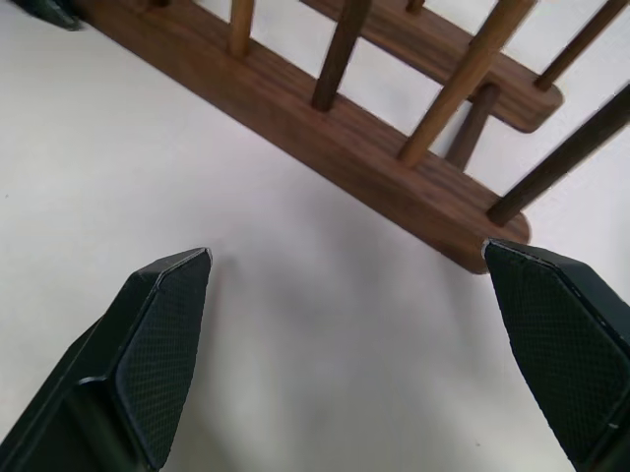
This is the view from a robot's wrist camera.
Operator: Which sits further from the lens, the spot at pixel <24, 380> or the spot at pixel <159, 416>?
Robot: spot at pixel <24, 380>
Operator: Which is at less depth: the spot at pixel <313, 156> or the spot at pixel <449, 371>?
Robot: spot at pixel <449, 371>
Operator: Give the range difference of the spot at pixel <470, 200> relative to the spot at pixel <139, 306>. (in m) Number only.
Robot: 0.068
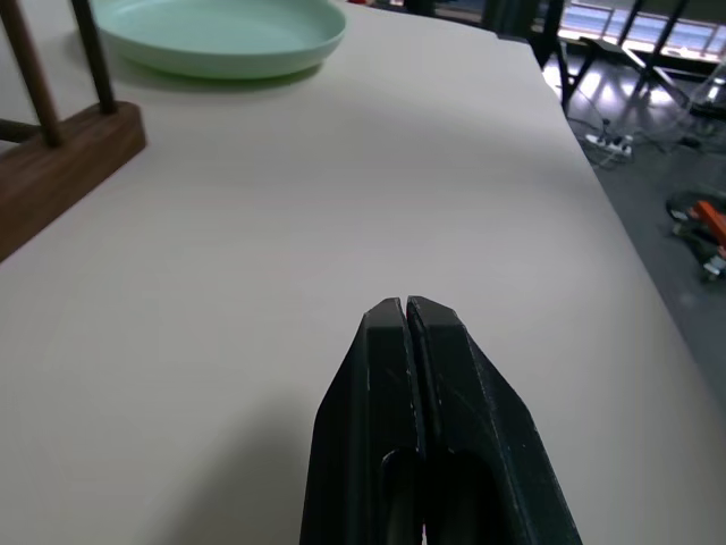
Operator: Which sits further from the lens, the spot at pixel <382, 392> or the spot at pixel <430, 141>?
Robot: spot at pixel <430, 141>
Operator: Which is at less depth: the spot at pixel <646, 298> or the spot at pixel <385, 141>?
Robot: spot at pixel <646, 298>
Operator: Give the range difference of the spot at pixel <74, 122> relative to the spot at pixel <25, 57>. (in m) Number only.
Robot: 0.040
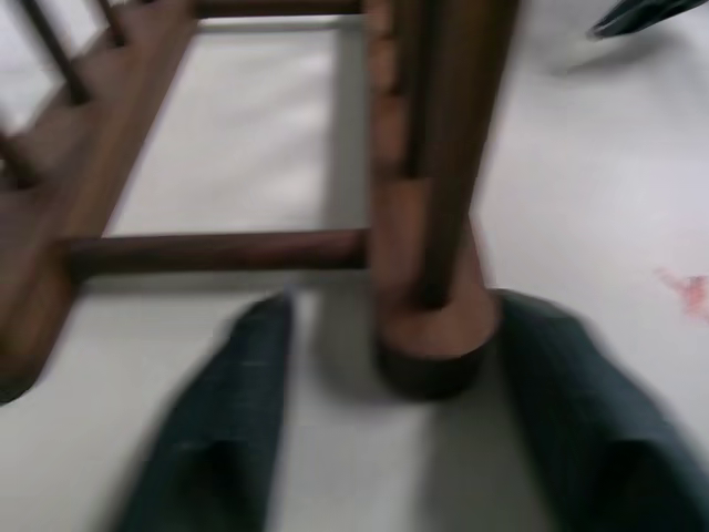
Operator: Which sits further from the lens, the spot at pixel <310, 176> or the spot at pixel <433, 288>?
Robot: spot at pixel <310, 176>
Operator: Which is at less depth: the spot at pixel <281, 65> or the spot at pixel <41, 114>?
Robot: spot at pixel <41, 114>
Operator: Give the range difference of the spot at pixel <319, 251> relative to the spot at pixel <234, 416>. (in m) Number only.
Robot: 0.047
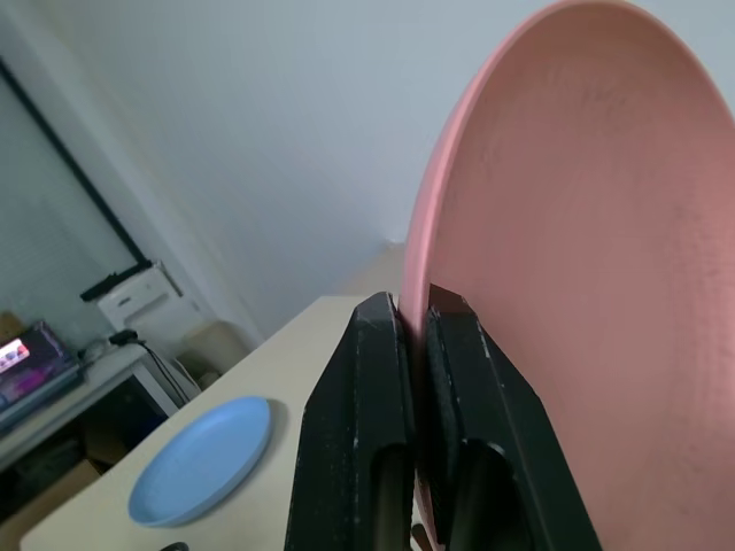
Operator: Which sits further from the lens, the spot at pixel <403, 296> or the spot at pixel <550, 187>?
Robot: spot at pixel <550, 187>
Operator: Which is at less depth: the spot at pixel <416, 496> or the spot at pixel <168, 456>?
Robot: spot at pixel <416, 496>
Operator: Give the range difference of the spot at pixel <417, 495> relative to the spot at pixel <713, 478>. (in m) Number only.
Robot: -0.072
